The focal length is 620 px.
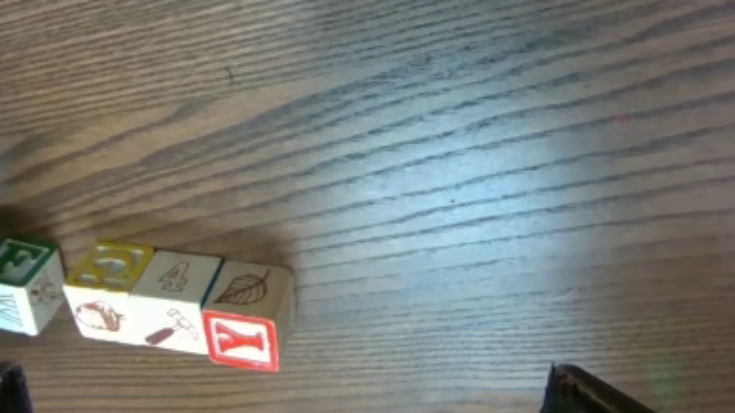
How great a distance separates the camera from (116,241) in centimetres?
26.1

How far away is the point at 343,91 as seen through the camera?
205 millimetres

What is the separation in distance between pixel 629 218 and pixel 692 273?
0.105 ft

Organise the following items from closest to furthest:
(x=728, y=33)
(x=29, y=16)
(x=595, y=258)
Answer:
(x=728, y=33) → (x=29, y=16) → (x=595, y=258)

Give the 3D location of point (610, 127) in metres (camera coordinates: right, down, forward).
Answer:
(0.074, -0.025, 0.201)

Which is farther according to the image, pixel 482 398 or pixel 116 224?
pixel 482 398

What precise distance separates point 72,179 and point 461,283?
16.4cm

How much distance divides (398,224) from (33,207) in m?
0.161

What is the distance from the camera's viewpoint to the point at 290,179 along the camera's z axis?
22.9cm

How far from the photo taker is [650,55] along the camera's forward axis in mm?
186

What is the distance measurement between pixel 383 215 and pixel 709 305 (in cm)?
11.9

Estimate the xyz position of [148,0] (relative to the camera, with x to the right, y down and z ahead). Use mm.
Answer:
(-73, -68, 193)

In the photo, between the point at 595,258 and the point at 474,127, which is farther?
the point at 595,258

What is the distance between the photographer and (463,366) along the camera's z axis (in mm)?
274

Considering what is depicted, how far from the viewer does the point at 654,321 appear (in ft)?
0.803

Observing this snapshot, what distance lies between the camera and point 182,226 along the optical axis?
250 millimetres

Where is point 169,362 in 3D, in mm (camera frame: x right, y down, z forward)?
(-101, 79, 306)

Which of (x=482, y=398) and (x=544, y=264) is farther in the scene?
(x=482, y=398)

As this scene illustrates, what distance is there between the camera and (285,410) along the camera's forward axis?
0.313 metres

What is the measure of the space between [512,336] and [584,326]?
0.089ft

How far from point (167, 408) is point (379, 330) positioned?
0.463ft

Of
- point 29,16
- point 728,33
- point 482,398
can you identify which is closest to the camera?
point 728,33

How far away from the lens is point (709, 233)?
220 millimetres
